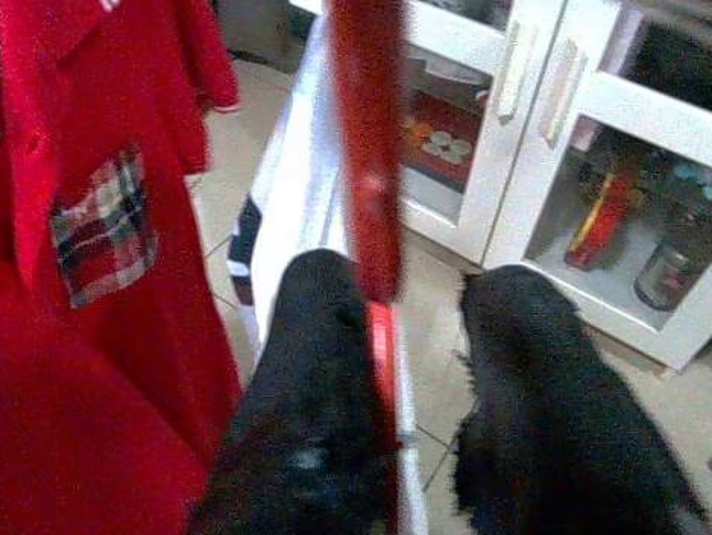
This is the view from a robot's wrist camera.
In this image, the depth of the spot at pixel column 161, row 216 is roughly 18.2 in.
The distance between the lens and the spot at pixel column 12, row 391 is 13.1 in.
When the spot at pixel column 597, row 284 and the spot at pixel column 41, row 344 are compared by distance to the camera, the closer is the spot at pixel column 41, row 344.
